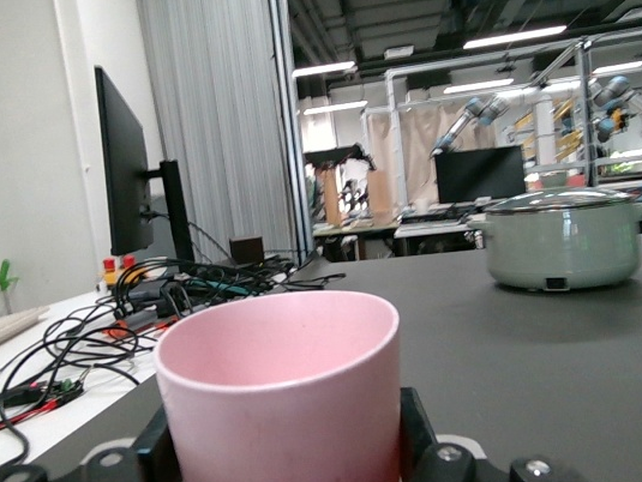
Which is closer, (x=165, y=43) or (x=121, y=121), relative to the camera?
(x=121, y=121)

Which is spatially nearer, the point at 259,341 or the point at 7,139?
the point at 259,341

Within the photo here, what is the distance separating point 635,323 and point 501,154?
2471mm

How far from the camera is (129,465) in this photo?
110 millimetres

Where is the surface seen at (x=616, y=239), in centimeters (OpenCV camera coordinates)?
(45.6, -0.3, 70.9)

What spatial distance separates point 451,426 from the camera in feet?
1.19

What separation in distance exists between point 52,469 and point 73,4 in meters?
2.41

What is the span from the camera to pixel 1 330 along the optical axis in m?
0.92

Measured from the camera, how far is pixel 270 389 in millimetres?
97

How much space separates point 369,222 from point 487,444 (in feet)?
8.80

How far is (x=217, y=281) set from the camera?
102.1 cm

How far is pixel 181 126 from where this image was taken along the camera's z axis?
2713mm

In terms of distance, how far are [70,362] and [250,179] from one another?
2.04m

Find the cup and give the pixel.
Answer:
(280, 380)

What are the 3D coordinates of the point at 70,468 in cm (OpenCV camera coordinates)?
(-20.5, 18.6, 37.4)

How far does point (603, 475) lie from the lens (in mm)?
279

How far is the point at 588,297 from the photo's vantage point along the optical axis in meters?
0.69

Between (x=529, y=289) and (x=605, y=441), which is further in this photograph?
(x=529, y=289)
